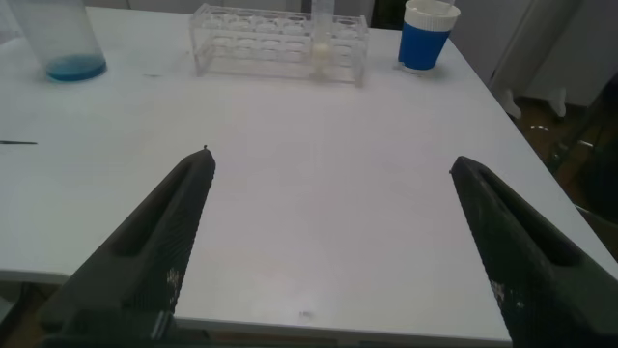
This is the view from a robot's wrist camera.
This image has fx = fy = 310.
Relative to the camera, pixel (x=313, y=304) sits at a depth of 9 in.
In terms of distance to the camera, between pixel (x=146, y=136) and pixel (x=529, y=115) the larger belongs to pixel (x=529, y=115).
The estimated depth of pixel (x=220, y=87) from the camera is 17 in.
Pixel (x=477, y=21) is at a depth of 54 in.
